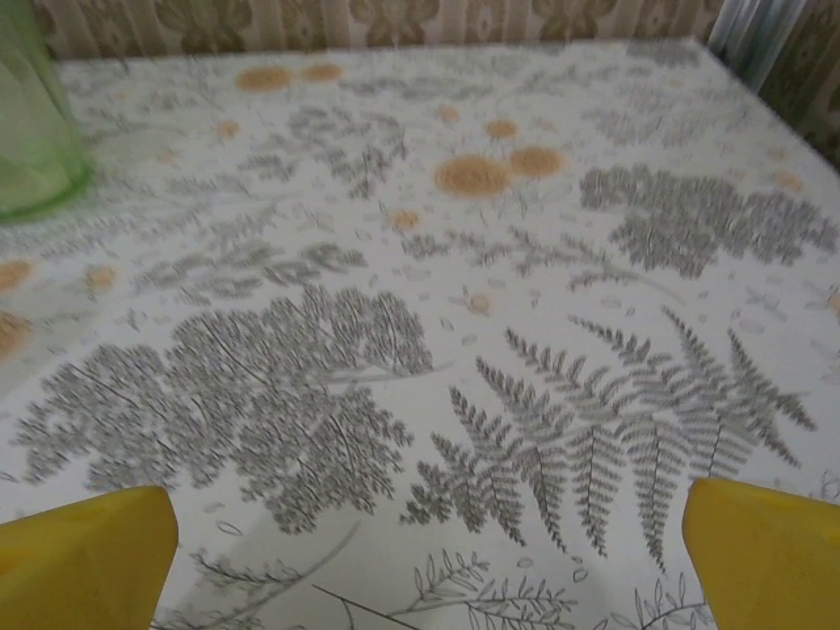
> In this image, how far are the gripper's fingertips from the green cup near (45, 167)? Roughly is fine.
approx. 10 in
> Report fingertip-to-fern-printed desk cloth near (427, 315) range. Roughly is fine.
approx. 5 in
